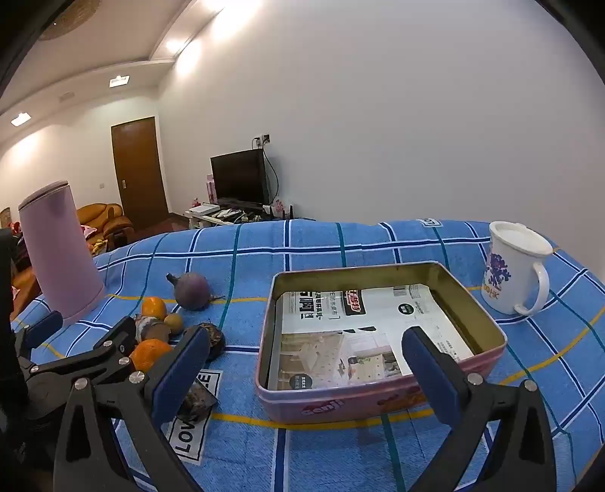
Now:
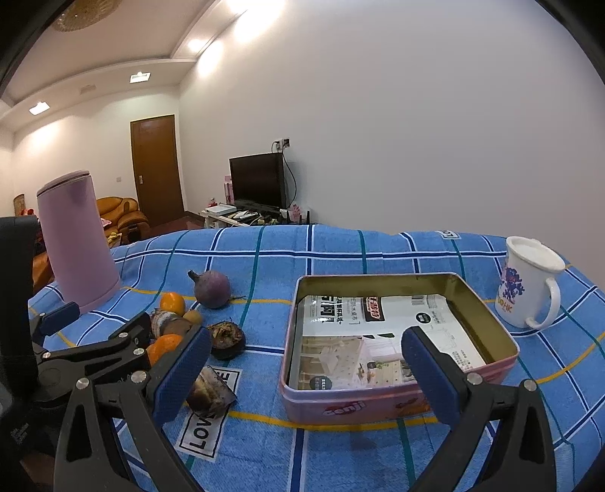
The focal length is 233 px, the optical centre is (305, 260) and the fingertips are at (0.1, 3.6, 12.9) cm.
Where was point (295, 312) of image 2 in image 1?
[273, 309]
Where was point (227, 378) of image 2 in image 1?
[208, 380]
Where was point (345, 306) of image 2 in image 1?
[324, 301]
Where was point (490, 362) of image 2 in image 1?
[478, 352]
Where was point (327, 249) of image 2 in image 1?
[305, 243]
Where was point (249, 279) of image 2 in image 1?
[228, 278]
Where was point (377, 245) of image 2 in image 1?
[356, 237]
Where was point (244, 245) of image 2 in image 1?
[221, 244]
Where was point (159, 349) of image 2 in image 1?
[140, 355]
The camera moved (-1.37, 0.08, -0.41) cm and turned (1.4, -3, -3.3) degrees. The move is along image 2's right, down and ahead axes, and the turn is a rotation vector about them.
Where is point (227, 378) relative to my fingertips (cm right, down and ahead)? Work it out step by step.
In image 1: (208, 380)
Lens distortion: too large to triangulate
Estimated depth ≈ 18.6 cm
Right of the camera ≈ -7.2 cm
Down from the camera ≈ 10.8 cm
Offset = (right, down, depth) - fingertips = (-7.2, 10.8, 18.6) - (0.1, 3.6, 12.9) = (-7.3, 7.2, 5.7) cm
Between the fingers? no
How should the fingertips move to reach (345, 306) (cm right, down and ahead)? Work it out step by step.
In image 1: (324, 301)
Lens distortion: small
Corrected for the turn = (324, 301) rotated by (-1.4, 3, 3.3) degrees = (334, 309)
Parallax in x = 334 - 345 = -11 px
Pixels from centre = 334 - 305 = 29 px
Depth = (focal length * move right - pixels from centre * move ahead) / parallax = (233 * (-1.37) - 29 * (-0.41)) / (-11) = (-319.21 - (-11.89)) / (-11) = -307.32 / (-11) = 27.9 cm
Right of the camera = (x - centre x) * depth / focal length = (345 - 305) * 27.9 / 233 = 4.8 cm
Down from the camera = (y - centre y) * depth / focal length = (306 - 260) * 27.9 / 233 = 5.5 cm
Offset = (right, down, depth) - fingertips = (4.8, 5.5, 27.9) - (0.1, 3.6, 12.9) = (4.7, 1.9, 15.0) cm
Between the fingers? no
